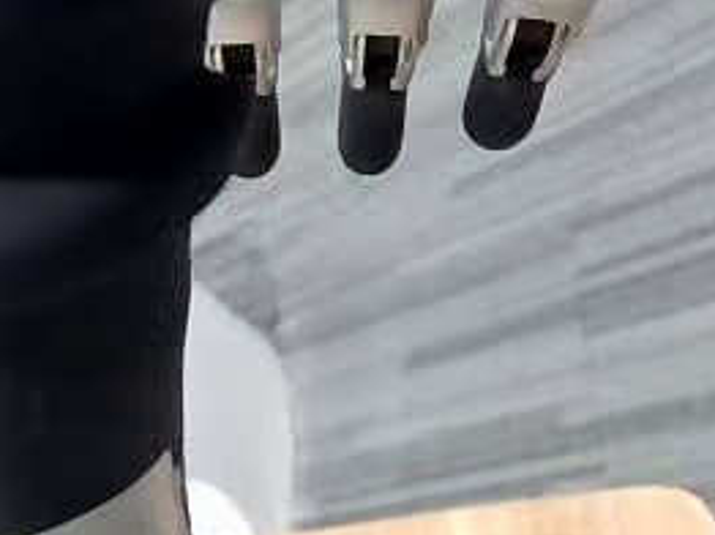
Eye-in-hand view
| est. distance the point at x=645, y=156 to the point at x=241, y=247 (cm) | 66.1 |
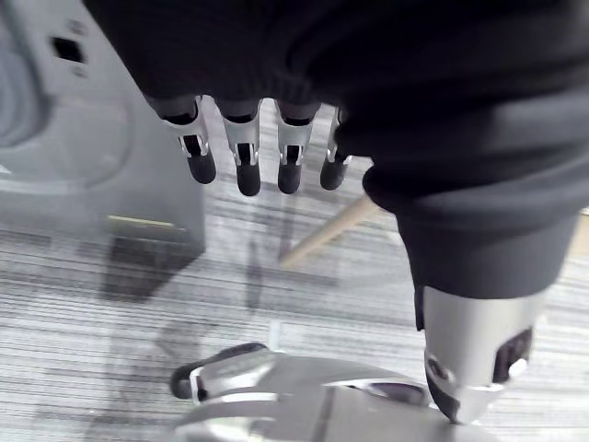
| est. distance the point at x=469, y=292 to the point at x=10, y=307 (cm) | 67.0 |
